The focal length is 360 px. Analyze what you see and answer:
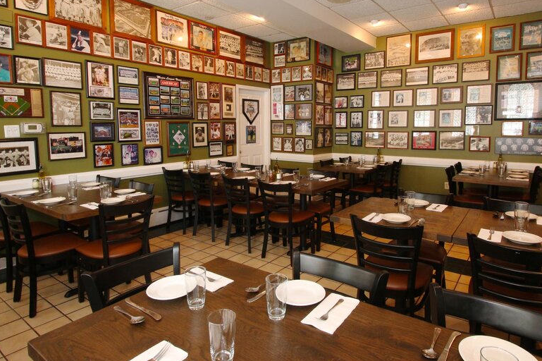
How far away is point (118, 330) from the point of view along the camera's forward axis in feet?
4.31

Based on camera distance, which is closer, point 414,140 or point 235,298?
point 235,298

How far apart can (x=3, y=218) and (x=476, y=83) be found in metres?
6.86

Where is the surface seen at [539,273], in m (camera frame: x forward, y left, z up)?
(1.83, -1.36, -0.47)

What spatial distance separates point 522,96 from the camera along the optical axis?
5819mm

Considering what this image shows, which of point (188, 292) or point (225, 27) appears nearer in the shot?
point (188, 292)

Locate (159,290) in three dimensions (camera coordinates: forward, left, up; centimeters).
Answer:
(158, 49, -48)

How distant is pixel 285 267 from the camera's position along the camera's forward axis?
3.96m

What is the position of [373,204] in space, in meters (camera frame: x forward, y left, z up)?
(3.24, -0.92, -0.22)

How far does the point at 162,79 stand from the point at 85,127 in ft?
4.61

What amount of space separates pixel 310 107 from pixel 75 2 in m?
4.22

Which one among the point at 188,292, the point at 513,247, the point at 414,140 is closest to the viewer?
the point at 188,292

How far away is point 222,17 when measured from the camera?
5.75 meters

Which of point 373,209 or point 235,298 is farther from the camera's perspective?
point 373,209

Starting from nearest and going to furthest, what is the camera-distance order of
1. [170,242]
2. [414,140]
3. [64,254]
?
[64,254] → [170,242] → [414,140]

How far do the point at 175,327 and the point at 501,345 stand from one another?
1.10 metres

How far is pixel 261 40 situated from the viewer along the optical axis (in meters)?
7.20

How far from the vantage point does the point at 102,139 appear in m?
4.84

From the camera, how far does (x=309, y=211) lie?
4405 millimetres

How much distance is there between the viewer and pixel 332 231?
4.83m

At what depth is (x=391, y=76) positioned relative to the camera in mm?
6968

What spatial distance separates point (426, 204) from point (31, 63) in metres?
4.44

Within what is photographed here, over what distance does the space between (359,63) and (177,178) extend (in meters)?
4.41
